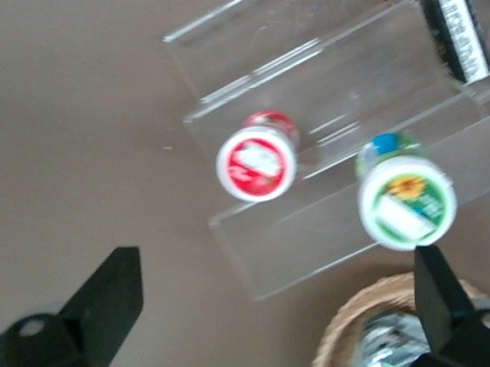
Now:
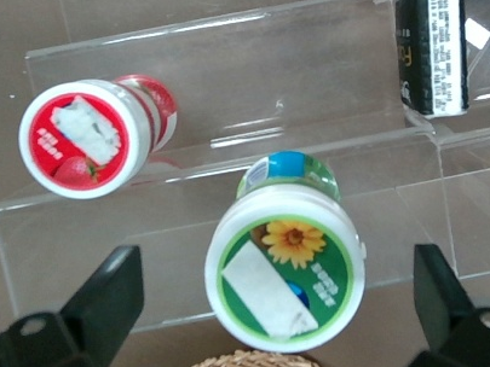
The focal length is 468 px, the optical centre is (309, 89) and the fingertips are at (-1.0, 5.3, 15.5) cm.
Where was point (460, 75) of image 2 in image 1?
[480, 50]
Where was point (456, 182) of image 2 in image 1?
out of view
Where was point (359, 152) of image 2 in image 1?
[427, 121]
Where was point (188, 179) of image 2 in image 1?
[322, 170]
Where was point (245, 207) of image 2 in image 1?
[373, 177]
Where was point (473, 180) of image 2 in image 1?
out of view
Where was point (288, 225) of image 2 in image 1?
[401, 180]
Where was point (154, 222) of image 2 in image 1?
[310, 203]
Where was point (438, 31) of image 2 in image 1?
[456, 27]
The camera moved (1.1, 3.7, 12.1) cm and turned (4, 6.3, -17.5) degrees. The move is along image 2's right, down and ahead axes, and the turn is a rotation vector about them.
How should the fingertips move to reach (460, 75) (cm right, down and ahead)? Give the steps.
In image 1: (480, 50)
Lens distortion: small
With the camera's turn undone = (480, 50) rotated by (-4, -6.3, 17.5) degrees = (423, 127)
Shift in y = 127 - 75 = 52 px
Pixels from centre = 127 - 89 = 38 px
Depth = (focal length · move down - pixels from centre · move ahead) / shift = (468 · 3.7 - 38 · 12.1) / 52 = (1731.6 - 459.8) / 52 = 1271.8 / 52 = 24.5 cm
Right of the camera = (x - centre x) · depth / focal length = (460 - 309) · 24.5 / 468 = 7.9 cm
Down from the camera = (y - centre y) · depth / focal length = (75 - 89) · 24.5 / 468 = -0.7 cm
Offset = (right, down, depth) - fingertips = (7.9, -0.7, 24.5) - (-1.0, 5.3, 15.5) = (8.9, -6.0, 9.0) cm
Would closing now pinch that exact spot? no
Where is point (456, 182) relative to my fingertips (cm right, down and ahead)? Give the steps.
In image 1: out of view, so can't triangulate
Estimated depth ≈ 24.7 cm
Right of the camera = (x - centre x) · depth / focal length = (456 - 309) · 24.7 / 468 = 7.8 cm
Down from the camera = (y - centre y) · depth / focal length = (182 - 89) · 24.7 / 468 = 4.9 cm
Offset = (right, down, depth) - fingertips = (7.8, 4.9, 24.7) - (-1.0, 5.3, 15.5) = (8.8, -0.4, 9.2) cm
Would closing now pinch that exact spot? no
